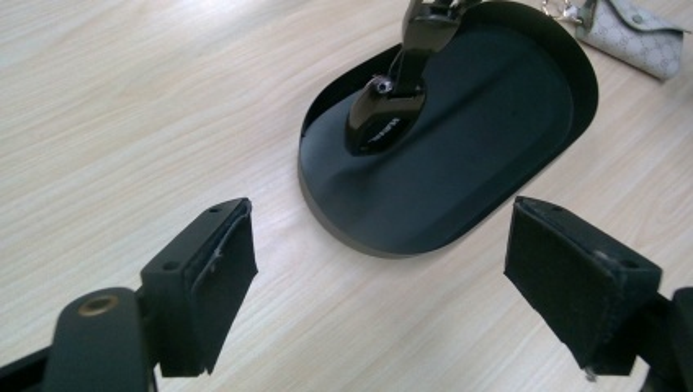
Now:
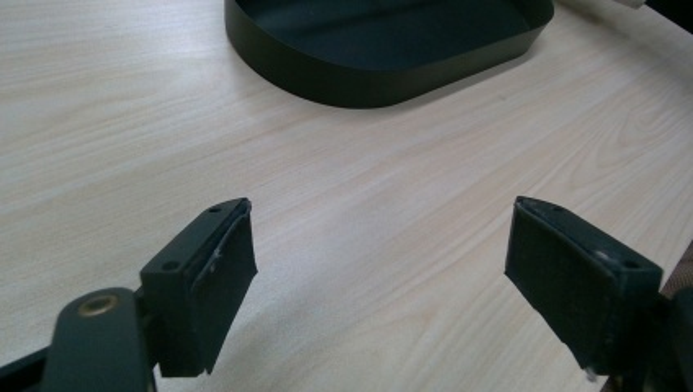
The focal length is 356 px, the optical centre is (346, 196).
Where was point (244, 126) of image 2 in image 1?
[328, 294]
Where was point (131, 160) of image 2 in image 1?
[260, 343]
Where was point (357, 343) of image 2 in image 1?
out of view
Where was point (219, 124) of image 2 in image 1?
[311, 297]
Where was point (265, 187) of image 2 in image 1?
[350, 349]
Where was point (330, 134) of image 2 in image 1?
[392, 289]
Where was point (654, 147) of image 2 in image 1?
[669, 241]
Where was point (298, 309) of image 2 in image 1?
out of view
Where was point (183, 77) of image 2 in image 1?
[278, 252]
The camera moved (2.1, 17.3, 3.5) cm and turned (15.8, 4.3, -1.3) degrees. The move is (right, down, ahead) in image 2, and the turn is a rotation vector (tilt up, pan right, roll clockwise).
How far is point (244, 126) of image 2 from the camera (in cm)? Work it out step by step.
Match in image 1: (328, 294)
Lens distortion: small
With the camera's turn undone = (328, 294) rotated by (-15.8, -4.3, 1.3) degrees = (293, 412)
Shift in y = 412 - 126 = 286 px
Pixels from centre = 412 - 196 = 216 px
Depth = (focal length * move down - pixels from centre * move ahead) / shift = (356 * 17.3 - 216 * 3.5) / 286 = (6158.8 - 756) / 286 = 5402.8 / 286 = 18.9 cm
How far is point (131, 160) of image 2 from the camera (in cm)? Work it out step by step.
Match in image 1: (260, 343)
Lens distortion: small
With the camera's turn undone = (260, 343) rotated by (-15.8, -4.3, 1.3) degrees = (207, 479)
Shift in y = 479 - 160 = 319 px
Pixels from centre = 479 - 196 = 283 px
Depth = (focal length * move down - pixels from centre * move ahead) / shift = (356 * 17.3 - 283 * 3.5) / 319 = (6158.8 - 990.5) / 319 = 5168.3 / 319 = 16.2 cm
